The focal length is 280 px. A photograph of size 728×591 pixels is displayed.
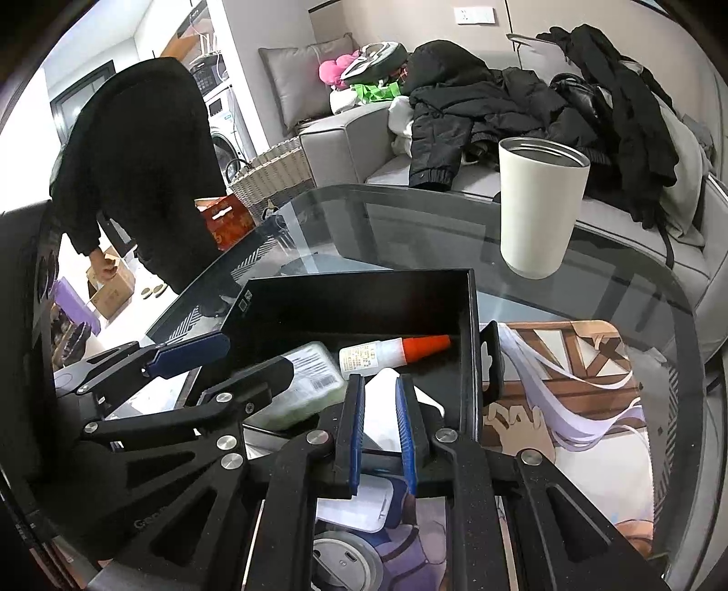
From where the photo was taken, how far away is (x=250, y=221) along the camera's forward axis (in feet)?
4.29

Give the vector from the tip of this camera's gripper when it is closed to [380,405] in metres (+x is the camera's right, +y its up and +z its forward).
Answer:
(0.001, -0.021, 0.045)

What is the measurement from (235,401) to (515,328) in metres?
0.21

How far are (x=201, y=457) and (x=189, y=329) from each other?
0.33 m

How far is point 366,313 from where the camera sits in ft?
0.71

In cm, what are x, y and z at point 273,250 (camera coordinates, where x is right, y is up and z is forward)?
(-15.7, 9.9, 39.6)

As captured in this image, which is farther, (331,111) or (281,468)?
(331,111)

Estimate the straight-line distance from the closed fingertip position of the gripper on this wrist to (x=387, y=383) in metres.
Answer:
0.06

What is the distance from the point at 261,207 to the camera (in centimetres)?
102.5

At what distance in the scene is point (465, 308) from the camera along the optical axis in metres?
0.17

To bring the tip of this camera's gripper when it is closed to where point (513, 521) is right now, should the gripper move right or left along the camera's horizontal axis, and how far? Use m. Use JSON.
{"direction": "right", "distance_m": 0.035}

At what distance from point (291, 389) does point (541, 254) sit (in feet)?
0.80

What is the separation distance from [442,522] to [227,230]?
1.50 m

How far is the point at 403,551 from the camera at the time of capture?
0.13 meters

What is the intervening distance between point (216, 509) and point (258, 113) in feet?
4.78

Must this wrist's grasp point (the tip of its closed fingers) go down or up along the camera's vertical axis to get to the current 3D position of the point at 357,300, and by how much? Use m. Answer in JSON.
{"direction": "up", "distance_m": 0.047}

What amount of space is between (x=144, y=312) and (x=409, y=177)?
158.4 centimetres

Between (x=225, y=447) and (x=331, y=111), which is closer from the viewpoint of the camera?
(x=225, y=447)

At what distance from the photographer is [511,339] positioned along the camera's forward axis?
21.4 centimetres

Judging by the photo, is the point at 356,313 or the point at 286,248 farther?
the point at 286,248

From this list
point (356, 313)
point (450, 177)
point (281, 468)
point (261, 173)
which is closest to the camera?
point (281, 468)

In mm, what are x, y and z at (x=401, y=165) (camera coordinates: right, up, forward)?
(72, 434, 725)

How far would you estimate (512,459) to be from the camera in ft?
0.22

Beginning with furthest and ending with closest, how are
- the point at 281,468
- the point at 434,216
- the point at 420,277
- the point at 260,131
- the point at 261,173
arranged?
the point at 260,131, the point at 261,173, the point at 434,216, the point at 420,277, the point at 281,468

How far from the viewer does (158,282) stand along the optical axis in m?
1.30

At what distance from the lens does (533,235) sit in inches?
8.44

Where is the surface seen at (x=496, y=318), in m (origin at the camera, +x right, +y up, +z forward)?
(0.106, -0.002, 0.233)
